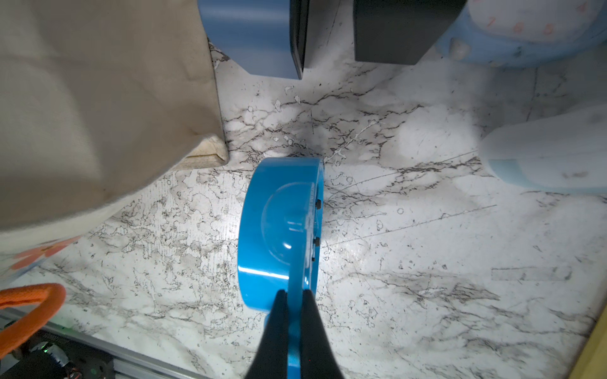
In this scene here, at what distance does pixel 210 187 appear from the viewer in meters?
0.227

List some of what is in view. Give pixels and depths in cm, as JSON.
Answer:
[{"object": "bright blue alarm clock", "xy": [279, 223], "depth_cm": 9.7}, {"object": "pale blue round clock", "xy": [526, 36], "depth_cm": 13.1}]

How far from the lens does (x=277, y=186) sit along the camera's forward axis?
111 mm

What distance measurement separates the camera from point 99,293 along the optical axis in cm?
29.6

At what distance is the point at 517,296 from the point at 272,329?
0.825 feet

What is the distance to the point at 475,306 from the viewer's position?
0.204 meters

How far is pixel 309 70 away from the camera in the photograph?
186 mm

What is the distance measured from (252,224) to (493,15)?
0.189m

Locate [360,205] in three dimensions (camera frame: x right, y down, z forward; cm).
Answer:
(6.2, 1.9, 20.3)

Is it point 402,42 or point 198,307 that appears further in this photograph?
point 198,307

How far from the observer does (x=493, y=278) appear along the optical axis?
196mm

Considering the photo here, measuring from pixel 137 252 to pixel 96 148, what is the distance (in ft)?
0.678

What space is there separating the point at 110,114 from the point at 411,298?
0.280 meters

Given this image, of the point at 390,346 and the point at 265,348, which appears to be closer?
the point at 265,348

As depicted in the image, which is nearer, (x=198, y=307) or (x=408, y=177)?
(x=408, y=177)

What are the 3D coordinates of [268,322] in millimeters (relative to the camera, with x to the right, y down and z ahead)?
(-9, 45, 74)

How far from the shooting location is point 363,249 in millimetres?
212

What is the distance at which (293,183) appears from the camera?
0.361 feet
